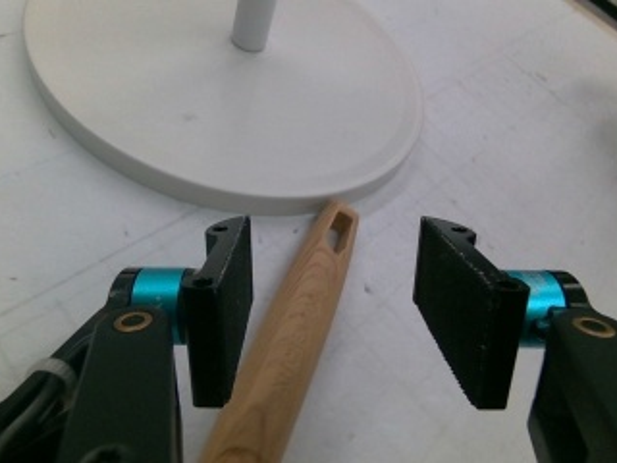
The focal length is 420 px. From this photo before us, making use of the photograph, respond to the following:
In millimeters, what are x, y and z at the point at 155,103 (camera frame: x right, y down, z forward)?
(-67, -56, 181)

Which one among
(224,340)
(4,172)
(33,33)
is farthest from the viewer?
(33,33)

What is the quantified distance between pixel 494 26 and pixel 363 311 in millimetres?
317

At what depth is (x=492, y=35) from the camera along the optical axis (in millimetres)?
353

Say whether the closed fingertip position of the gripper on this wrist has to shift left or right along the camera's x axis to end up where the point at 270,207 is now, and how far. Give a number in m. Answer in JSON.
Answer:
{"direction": "left", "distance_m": 0.022}

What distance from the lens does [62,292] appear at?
0.452 feet

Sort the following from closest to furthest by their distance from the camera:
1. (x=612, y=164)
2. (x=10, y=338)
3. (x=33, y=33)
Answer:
1. (x=10, y=338)
2. (x=33, y=33)
3. (x=612, y=164)

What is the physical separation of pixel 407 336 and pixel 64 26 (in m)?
0.207

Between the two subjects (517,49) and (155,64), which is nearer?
(155,64)

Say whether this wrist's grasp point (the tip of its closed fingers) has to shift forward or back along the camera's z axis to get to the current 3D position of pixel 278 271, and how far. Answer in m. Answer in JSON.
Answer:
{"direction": "forward", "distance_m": 0.055}

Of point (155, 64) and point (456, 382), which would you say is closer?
point (456, 382)

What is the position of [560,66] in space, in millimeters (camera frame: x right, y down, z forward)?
(215, -141, 363)

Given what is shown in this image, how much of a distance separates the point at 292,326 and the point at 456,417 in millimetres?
75

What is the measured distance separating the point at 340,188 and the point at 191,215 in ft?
0.218

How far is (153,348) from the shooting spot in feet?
0.203

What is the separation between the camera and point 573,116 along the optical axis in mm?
322

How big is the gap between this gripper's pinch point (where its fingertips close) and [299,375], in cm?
4.5

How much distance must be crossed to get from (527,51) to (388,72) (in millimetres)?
184

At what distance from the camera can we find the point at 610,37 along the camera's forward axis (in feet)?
1.451

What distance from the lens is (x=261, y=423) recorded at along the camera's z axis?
12.2cm

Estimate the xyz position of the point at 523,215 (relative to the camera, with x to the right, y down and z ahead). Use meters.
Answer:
(0.121, -0.009, 0.239)

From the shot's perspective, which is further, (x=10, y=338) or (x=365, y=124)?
(x=365, y=124)

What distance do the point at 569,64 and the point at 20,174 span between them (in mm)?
420

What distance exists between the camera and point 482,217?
0.227m

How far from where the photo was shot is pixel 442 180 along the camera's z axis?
0.232m

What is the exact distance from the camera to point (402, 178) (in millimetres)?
223

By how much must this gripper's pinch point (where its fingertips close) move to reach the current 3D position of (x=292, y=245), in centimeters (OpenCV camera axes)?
(-1.3, -0.1, 6.4)
